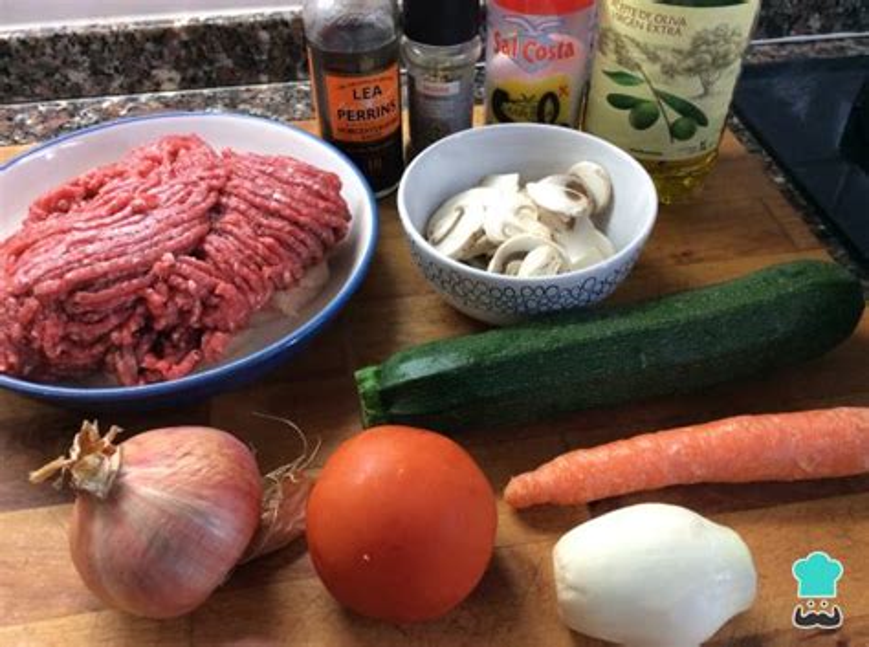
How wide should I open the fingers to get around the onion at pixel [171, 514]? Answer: 0.075m
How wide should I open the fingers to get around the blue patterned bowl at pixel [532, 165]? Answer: 0.130m
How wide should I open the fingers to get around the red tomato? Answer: 0.077m
